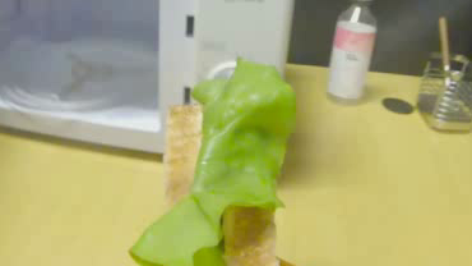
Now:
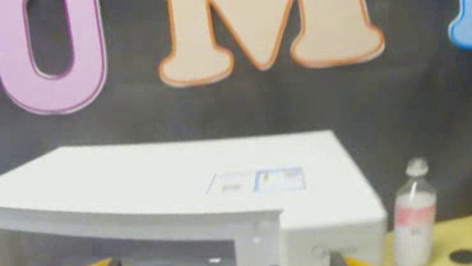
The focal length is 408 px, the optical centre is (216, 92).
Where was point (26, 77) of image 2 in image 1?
out of view
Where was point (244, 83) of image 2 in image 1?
out of view
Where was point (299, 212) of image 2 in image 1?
out of view
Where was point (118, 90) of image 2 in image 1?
out of view
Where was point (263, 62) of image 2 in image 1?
out of view
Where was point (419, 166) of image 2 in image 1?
out of view
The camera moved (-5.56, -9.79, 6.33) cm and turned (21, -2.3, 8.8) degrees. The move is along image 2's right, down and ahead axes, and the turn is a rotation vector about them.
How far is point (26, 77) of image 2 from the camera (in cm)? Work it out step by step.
Same point in image 1: out of view, so can't triangulate
Depth ≈ 68.7 cm
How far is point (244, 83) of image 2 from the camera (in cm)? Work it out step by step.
Same point in image 1: out of view, so can't triangulate
Depth ≈ 61.9 cm
